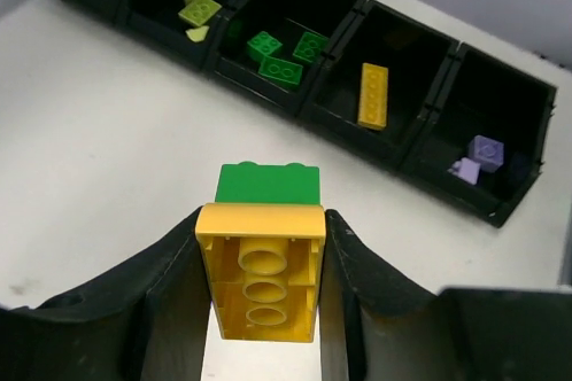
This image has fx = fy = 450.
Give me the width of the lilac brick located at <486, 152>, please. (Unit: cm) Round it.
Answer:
I'd say 4 centimetres.
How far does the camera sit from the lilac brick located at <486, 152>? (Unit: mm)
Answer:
507 millimetres.
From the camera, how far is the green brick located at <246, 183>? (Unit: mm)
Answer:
134 millimetres or so.
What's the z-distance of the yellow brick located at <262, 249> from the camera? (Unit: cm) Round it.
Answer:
About 12 centimetres.
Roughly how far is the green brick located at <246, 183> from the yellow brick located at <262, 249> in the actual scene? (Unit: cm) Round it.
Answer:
Close to 2 centimetres.
